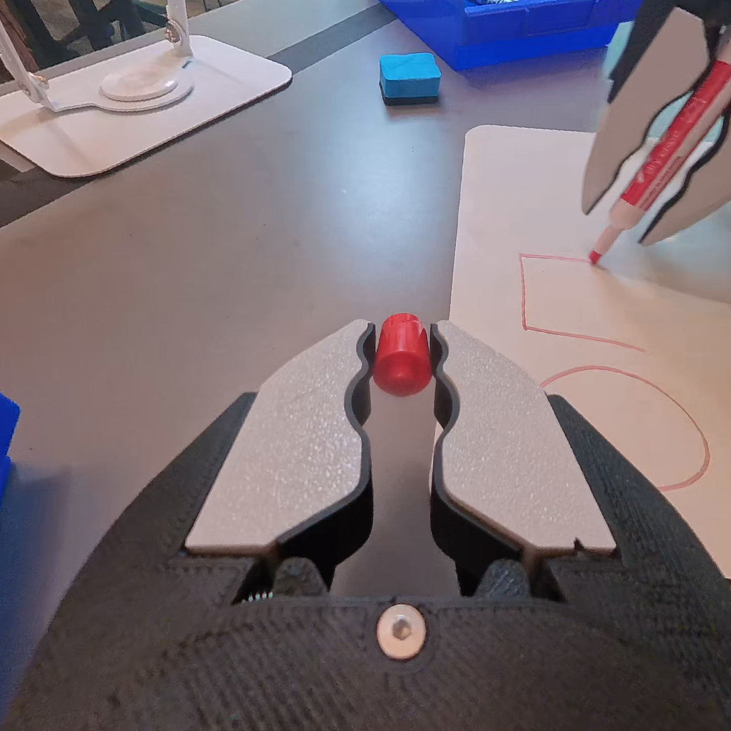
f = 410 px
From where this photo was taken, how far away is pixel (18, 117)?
13.9 in
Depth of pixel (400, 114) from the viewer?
13.4 in
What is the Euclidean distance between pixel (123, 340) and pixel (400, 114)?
11.1 in
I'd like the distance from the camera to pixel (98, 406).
8.1 in
